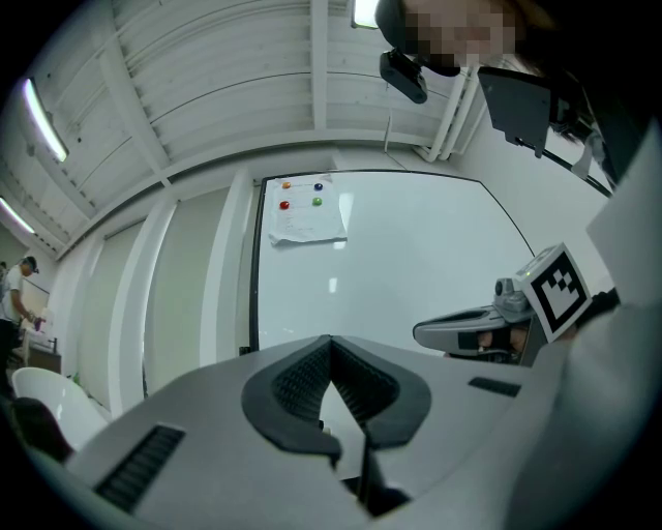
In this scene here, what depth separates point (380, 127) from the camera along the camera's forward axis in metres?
1.302

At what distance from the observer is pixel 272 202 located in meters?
0.474

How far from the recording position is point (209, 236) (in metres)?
1.034

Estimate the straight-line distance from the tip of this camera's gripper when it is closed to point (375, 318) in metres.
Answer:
0.233

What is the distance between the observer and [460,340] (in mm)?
114

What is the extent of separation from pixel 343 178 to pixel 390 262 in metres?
0.373

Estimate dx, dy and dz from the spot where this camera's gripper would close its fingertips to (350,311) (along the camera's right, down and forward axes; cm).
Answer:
(3.5, 5.0, 21.1)

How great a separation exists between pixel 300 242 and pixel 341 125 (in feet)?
5.184

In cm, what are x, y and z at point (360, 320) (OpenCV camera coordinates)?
(6.4, 12.1, 31.2)

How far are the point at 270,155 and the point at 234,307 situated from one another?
1.348 metres

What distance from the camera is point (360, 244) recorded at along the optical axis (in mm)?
402

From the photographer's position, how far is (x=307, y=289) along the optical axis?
1.124 ft

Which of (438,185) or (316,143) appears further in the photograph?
(316,143)

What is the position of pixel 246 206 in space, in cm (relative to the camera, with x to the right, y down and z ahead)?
(-67.0, -45.2, 113.1)

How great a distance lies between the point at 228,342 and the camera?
2.040 feet

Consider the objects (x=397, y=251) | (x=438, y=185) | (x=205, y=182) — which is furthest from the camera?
(x=205, y=182)

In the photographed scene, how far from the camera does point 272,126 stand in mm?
1145

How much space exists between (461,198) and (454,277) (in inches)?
18.12

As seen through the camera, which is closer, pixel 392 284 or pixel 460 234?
pixel 392 284

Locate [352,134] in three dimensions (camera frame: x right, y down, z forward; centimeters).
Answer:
(20.7, -120.3, 121.1)

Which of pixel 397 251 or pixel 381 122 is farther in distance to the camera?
pixel 381 122

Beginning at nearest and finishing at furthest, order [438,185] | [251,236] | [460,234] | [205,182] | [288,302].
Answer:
[288,302] → [460,234] → [438,185] → [251,236] → [205,182]

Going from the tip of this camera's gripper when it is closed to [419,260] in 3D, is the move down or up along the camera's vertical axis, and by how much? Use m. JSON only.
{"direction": "up", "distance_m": 0.059}

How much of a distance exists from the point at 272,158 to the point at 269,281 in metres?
1.371

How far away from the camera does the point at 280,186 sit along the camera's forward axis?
1.694 feet

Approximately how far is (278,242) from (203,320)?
22.59 inches

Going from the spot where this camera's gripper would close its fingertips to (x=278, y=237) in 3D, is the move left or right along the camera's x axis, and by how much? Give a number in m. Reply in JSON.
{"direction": "left", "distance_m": 0.142}
